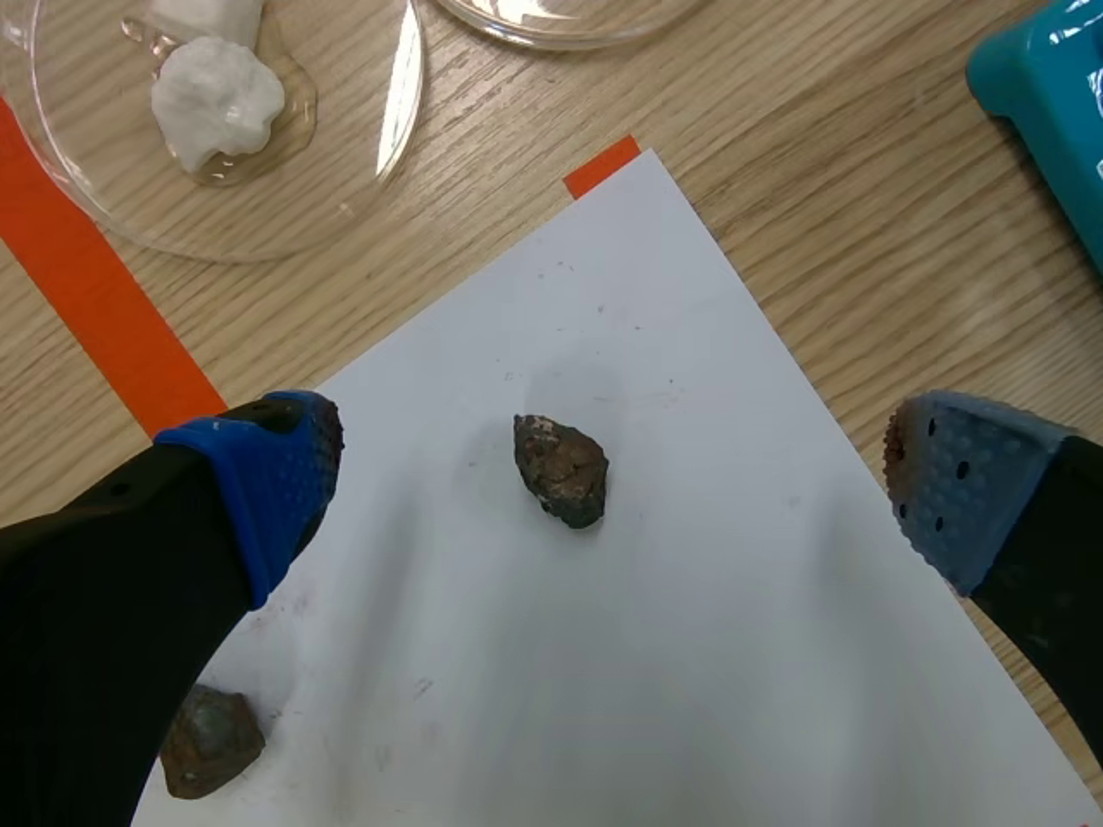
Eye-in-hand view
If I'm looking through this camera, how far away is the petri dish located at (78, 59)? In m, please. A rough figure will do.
0.16 m.
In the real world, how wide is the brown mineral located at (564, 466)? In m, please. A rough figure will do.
0.02 m.
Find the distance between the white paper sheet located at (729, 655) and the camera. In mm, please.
165 mm.
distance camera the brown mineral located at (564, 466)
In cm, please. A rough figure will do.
14 cm.
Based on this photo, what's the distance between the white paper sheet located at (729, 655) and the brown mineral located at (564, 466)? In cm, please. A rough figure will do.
7 cm.
